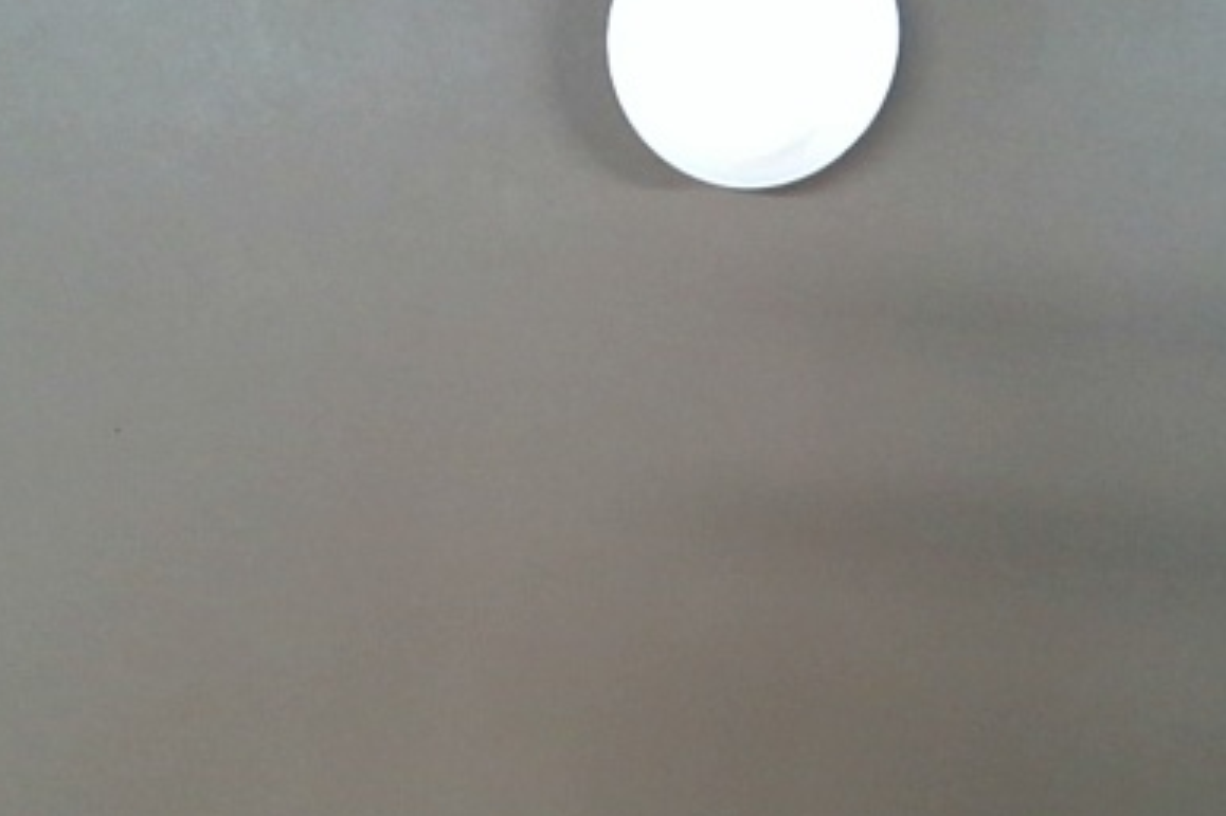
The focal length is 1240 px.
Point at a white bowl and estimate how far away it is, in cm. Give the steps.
Pixel: (757, 23)
Edges: (608, 36), (897, 36)
Apparent size = 897 − 608 = 289 px
Actual size ≈ 12.4 cm
Distance = focal length × actual size / apparent size = 1240 × 12.4 / 289 = 53.2 cm
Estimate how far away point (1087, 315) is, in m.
0.57
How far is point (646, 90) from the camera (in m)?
0.54
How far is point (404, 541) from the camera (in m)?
0.61
